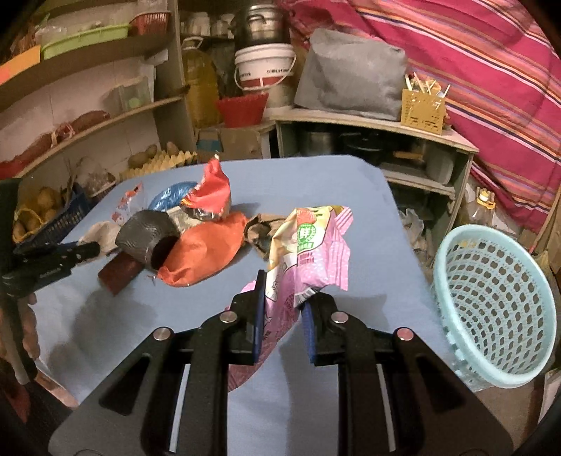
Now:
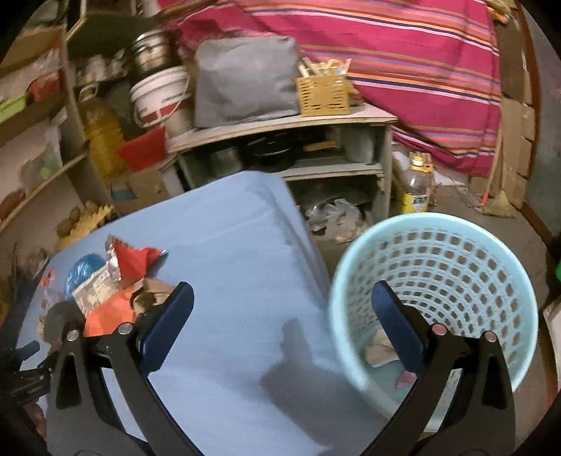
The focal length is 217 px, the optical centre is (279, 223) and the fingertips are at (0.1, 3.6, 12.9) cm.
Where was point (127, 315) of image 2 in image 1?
[230, 239]
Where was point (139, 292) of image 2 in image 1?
[255, 220]
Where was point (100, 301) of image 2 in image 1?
[193, 224]
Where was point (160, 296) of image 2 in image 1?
[275, 224]
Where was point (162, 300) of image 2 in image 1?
[278, 226]
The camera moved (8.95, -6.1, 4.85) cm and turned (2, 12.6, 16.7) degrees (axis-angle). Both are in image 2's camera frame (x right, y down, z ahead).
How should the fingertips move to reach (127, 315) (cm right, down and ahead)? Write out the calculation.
Match in image 1: (230, 239)
Lens distortion: too large to triangulate
Depth ≈ 20.4 cm
Right of the camera ≈ -19.2 cm
Down from the camera ≈ 11.6 cm
From the fingertips = (right, down, depth) - fingertips = (-19.2, 11.6, 20.4) - (0.1, 3.6, 12.9) = (-19.3, 8.0, 7.5) cm
If I closed now, would that point be between the fingertips? no
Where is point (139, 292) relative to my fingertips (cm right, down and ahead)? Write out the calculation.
Match in image 1: (255, 220)
Lens distortion: too large to triangulate
Depth ≈ 19.6 cm
Right of the camera ≈ -15.6 cm
Down from the camera ≈ 7.7 cm
From the fingertips = (right, down, depth) - fingertips = (-15.6, 7.7, 19.6) - (0.1, 3.6, 12.9) = (-15.7, 4.1, 6.7) cm
If I closed now, would that point be between the fingertips? no
